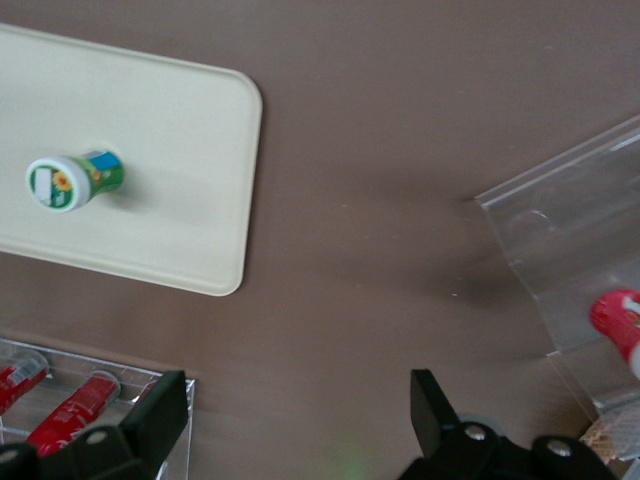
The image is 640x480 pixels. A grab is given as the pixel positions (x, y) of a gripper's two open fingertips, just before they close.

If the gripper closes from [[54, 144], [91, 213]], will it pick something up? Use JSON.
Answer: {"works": true}

